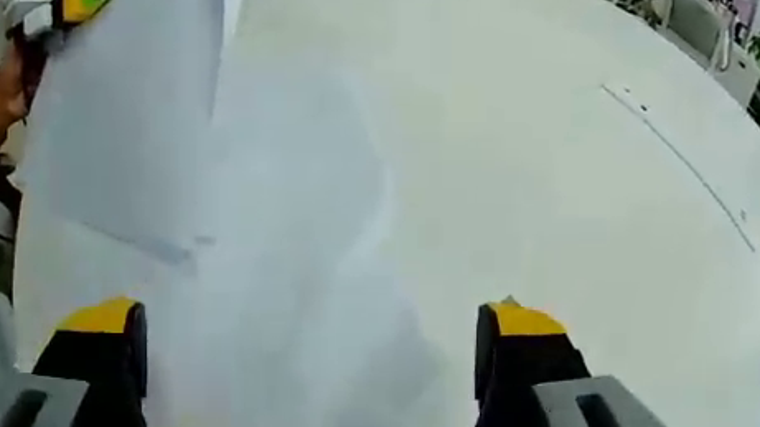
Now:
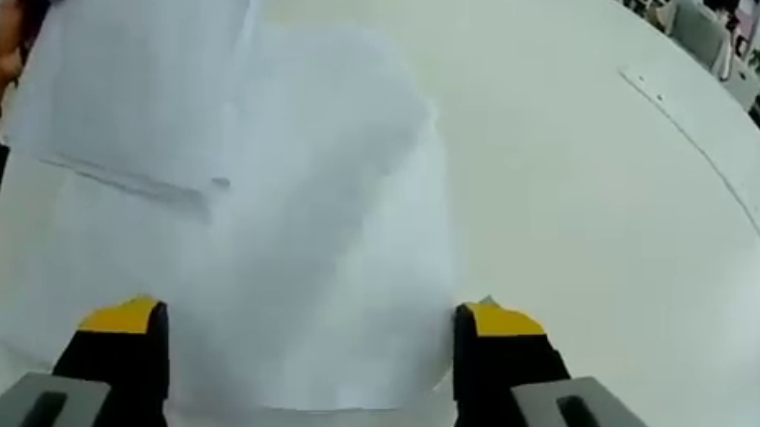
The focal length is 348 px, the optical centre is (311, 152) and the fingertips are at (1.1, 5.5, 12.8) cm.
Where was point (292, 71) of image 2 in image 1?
[272, 117]
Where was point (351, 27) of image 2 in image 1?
[331, 64]
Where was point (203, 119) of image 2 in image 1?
[188, 178]
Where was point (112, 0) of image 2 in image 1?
[104, 56]
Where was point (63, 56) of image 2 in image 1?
[62, 110]
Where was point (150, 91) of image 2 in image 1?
[141, 151]
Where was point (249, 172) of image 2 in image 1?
[229, 224]
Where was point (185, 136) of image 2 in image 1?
[173, 193]
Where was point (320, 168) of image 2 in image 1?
[293, 218]
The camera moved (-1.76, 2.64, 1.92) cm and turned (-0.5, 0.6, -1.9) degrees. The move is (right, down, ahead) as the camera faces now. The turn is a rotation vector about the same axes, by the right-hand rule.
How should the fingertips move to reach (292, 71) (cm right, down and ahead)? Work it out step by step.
Match in image 1: (272, 117)
Lens distortion: small
With the camera's turn undone = (272, 117) rotated by (0.5, -0.6, 1.9) degrees = (270, 113)
Disparity in y = 113 - 71 = 42 px
Pixels from centre = 113 - 152 = -39 px
Depth = (focal length * move down - pixels from centre * move ahead) / disparity = (348 * 2.64 - (-39) * 1.92) / 42 = (918.72 - (-74.88)) / 42 = 993.6 / 42 = 23.7 cm
Right of the camera ≈ -1.3 cm
Down from the camera ≈ -5.7 cm
From the fingertips = (right, down, depth) - fingertips = (-1.3, -5.7, 23.7) - (1.1, 5.5, 12.8) = (-2.4, -11.2, 10.9) cm
Is that point where the fingertips would close? no
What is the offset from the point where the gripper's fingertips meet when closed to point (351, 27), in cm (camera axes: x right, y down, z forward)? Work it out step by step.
Match in image 1: (331, 64)
Lens distortion: too large to triangulate
Estimated depth ≈ 28.9 cm
Right of the camera ≈ 3.6 cm
Down from the camera ≈ -11.0 cm
From the fingertips = (right, down, depth) - fingertips = (3.6, -11.0, 28.9) - (1.1, 5.5, 12.8) = (2.5, -16.5, 16.1) cm
Is that point where the fingertips would close? no
